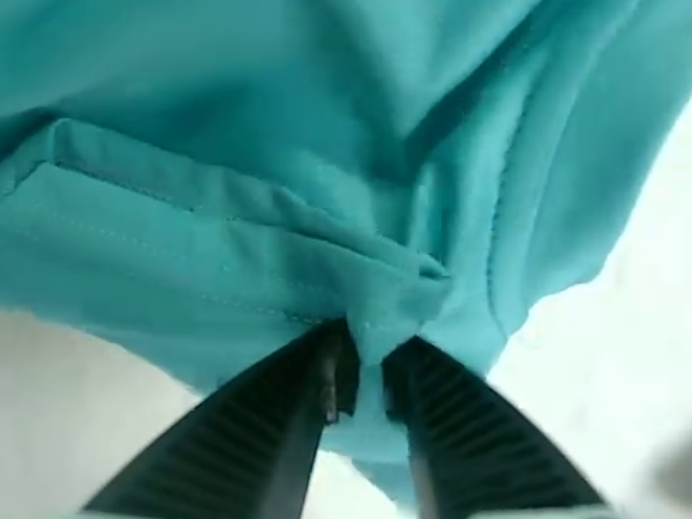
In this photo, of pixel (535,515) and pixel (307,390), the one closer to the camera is pixel (535,515).
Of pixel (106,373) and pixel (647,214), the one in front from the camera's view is pixel (647,214).
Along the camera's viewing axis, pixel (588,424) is 8 in out.
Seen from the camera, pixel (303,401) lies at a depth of 4 in.
